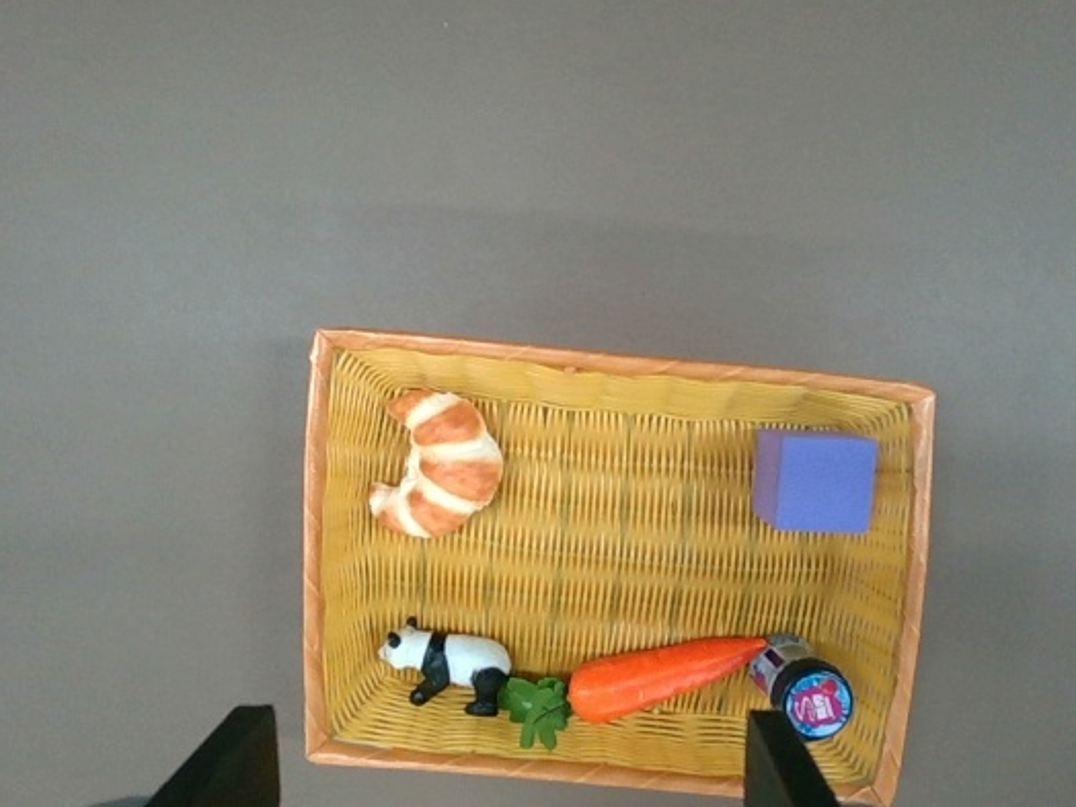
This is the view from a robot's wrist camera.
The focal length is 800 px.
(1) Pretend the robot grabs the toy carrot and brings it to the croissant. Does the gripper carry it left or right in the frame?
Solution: Left
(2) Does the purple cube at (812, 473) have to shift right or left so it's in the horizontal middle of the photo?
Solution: Left
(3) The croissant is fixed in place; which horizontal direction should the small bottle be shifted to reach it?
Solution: Left
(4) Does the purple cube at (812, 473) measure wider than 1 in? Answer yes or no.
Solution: Yes
